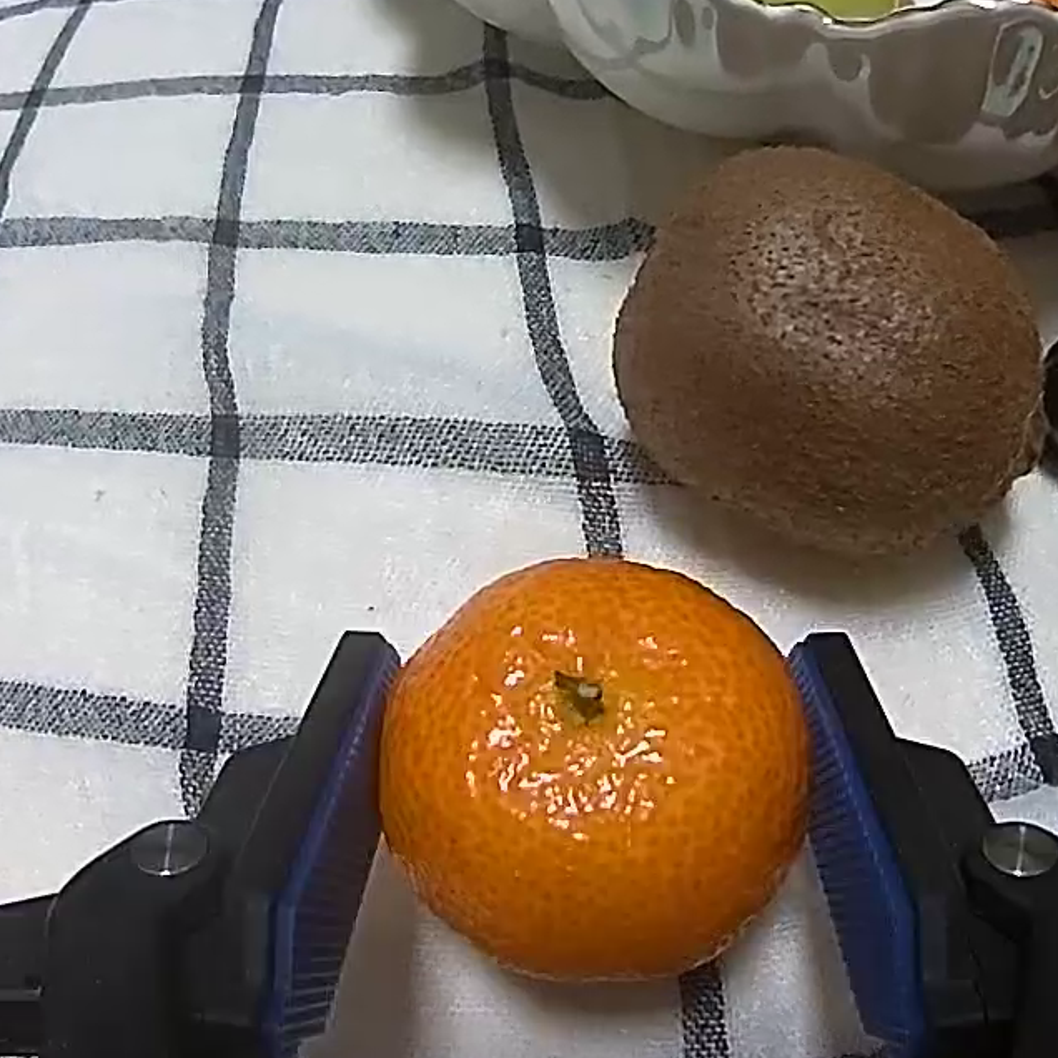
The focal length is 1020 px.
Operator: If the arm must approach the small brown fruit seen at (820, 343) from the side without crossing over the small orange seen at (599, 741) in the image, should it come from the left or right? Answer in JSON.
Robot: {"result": "right"}
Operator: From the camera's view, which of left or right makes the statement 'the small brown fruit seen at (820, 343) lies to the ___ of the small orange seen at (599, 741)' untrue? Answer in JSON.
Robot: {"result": "left"}
